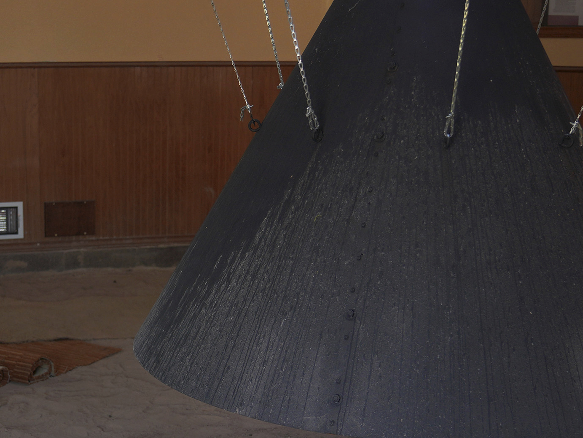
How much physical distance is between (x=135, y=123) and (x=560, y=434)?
4.64 meters

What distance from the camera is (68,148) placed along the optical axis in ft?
20.9

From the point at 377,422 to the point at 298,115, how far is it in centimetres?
75

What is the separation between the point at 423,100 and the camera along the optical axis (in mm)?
2390

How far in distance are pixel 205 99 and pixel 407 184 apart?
14.4ft

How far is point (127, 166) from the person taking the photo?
6.53 meters

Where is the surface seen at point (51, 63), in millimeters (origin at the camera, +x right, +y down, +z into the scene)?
(-1368, -891, 6259)

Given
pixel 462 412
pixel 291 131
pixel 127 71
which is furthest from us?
pixel 127 71

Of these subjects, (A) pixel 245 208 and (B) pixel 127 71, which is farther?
(B) pixel 127 71

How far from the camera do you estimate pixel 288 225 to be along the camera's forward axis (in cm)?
237

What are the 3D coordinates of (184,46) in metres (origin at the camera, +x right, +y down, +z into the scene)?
(-0.63, -1.01, 6.53)

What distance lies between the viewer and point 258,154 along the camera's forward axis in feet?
8.54

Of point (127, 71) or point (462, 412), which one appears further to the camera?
point (127, 71)

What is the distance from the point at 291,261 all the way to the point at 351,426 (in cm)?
37

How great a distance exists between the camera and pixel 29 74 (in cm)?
622

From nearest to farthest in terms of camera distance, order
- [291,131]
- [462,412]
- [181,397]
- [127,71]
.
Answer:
1. [462,412]
2. [291,131]
3. [181,397]
4. [127,71]

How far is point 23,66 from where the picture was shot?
6.20m

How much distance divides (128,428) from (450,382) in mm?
2099

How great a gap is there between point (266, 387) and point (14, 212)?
4.37 metres

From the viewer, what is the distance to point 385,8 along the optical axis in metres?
2.53

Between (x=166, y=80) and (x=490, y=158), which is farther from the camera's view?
(x=166, y=80)

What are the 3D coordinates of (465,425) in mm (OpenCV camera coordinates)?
(315, 383, 2135)

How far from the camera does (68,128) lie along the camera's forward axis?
6357mm
